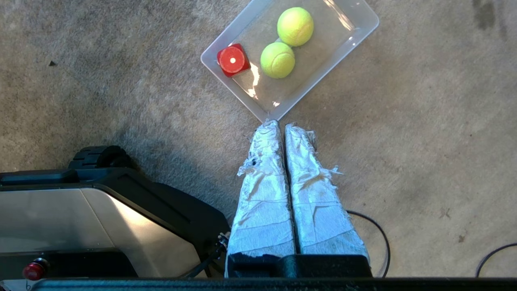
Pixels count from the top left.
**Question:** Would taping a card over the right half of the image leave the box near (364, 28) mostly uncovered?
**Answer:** no

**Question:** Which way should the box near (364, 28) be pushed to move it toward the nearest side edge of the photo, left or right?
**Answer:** right

